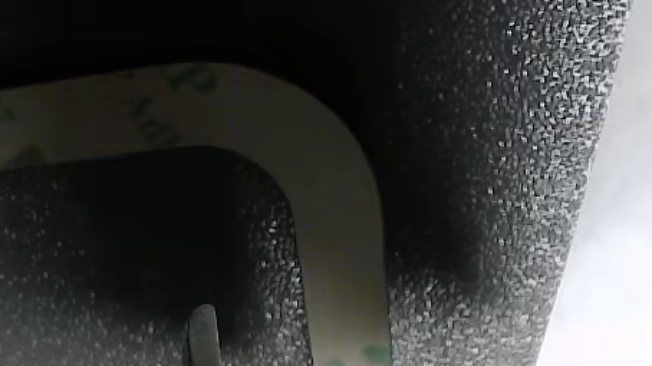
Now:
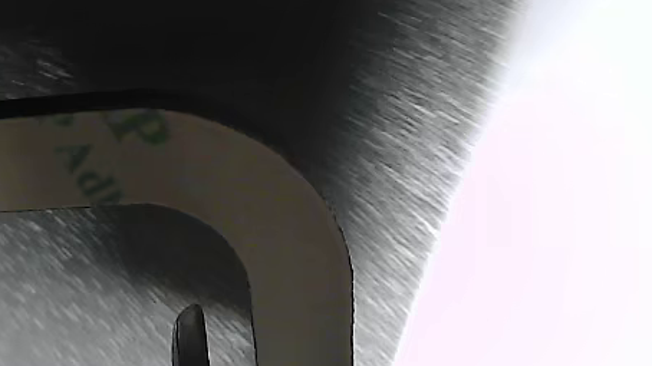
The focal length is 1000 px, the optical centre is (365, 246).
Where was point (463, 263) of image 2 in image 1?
[590, 293]
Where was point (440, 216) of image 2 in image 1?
[570, 246]
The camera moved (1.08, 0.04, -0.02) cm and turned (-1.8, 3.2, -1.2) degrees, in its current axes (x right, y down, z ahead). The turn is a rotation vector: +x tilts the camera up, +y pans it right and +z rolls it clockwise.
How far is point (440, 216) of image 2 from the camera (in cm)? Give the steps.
In image 1: (570, 246)
Lens distortion: small
Without the rotation = (570, 246) rotated by (1.8, -3.2, 1.2) degrees = (513, 218)
Parallax in x = 513 - 440 = 73 px
Pixels from centre = 513 - 365 = 148 px
Depth = (focal length * move right - pixels from centre * move ahead) / parallax = (1000 * 1.08 - 148 * (-0.02)) / 73 = (1080 - (-2.96)) / 73 = 1082.96 / 73 = 14.8 cm
